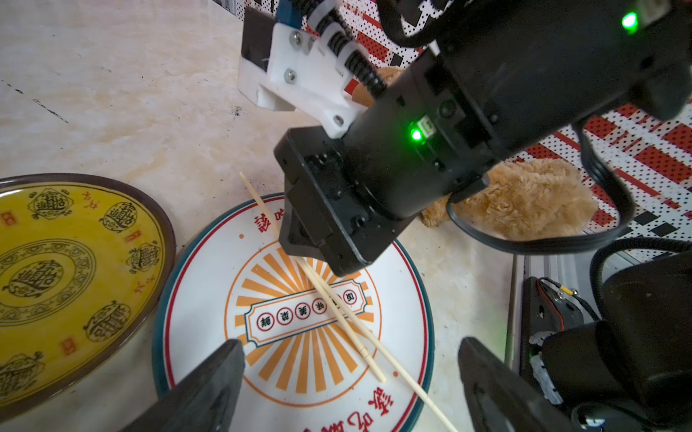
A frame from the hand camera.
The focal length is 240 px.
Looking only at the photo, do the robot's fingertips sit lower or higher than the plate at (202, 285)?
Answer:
lower
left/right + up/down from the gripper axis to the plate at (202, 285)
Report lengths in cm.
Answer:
10.5 centimeters to the left; 3.3 centimeters down
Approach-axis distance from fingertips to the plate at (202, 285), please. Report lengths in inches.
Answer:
2.8 inches
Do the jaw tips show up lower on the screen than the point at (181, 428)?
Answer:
no
